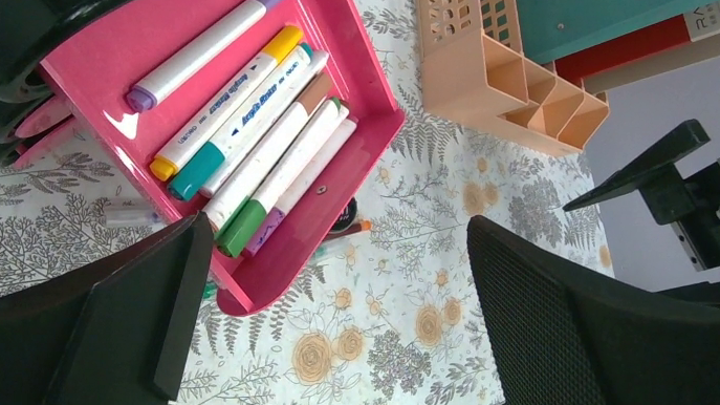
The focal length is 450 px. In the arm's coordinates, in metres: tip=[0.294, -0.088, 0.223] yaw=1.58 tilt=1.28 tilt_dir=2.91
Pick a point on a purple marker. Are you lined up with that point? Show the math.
Purple marker: pixel (150, 90)
Where the gripper would land if it went straight down: (147, 266)
Gap right in the image ≈ -0.046 m
Gap up in the image ≈ 0.063 m
Image right, in the arm's axes = (cos(yaw), sin(yaw)) = (cos(1.58), sin(1.58)) = (-0.009, 1.000)
Image up, in the arm's axes = (-sin(yaw), cos(yaw)) = (-1.000, -0.009)
Move = gap right × image right + gap up × image up = -0.046 × (-0.009, 1.000) + 0.063 × (-1.000, -0.009) = (-0.063, -0.047) m
Target = tip + move = (0.294, -0.088) + (-0.063, -0.047) = (0.231, -0.135) m
Distance to move = √((-0.063)² + (-0.047)²) = 0.079 m
Lined up (within 0.02 m)? 0.079 ≥ 0.02, so no
